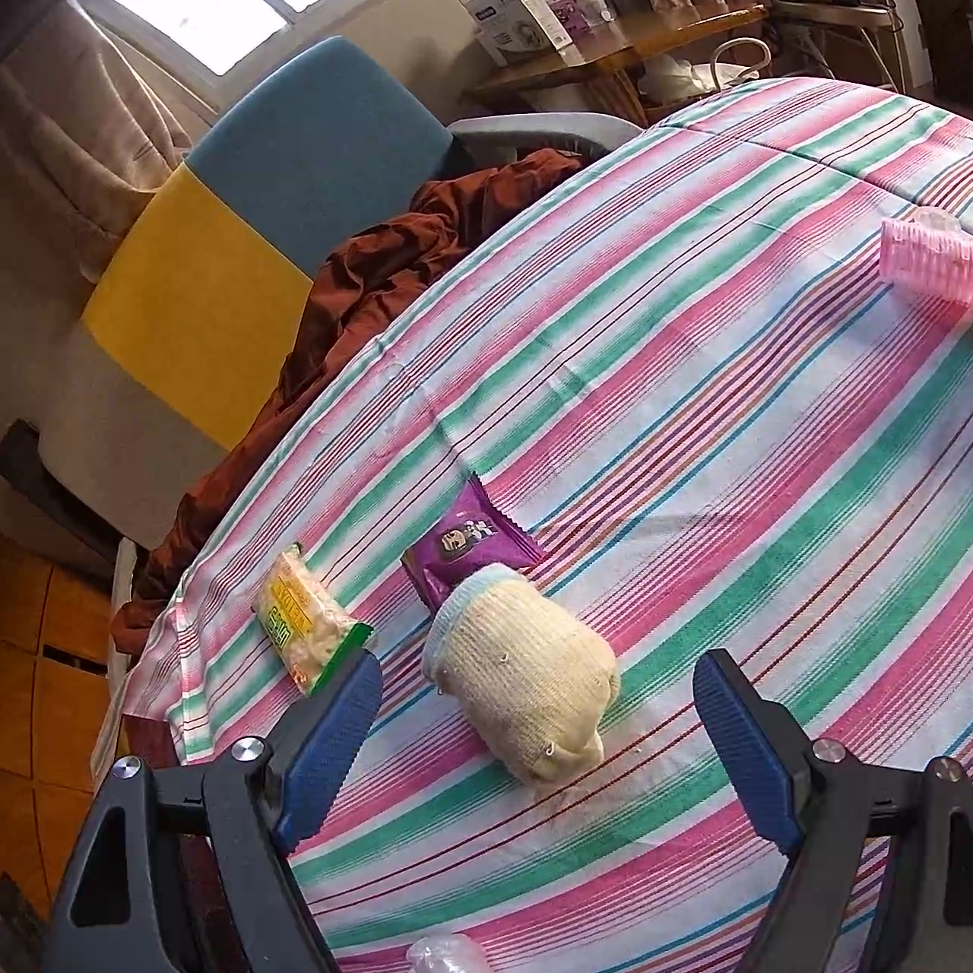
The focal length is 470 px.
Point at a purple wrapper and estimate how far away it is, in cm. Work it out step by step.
Location: (471, 544)
Endpoints: (420, 597), (507, 516)
Span in the image = √((507 − 420)² + (597 − 516)²) = 119 px
True span ≈ 5.2 cm
Depth = focal length × true span / span in the image = 470 × 5.2 / 119 = 20.5 cm
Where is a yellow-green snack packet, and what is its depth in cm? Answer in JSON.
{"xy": [304, 624], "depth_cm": 23.7}
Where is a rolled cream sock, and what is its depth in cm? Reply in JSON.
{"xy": [528, 670], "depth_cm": 13.9}
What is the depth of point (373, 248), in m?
0.453
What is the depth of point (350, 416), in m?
0.327
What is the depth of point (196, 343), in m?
0.659
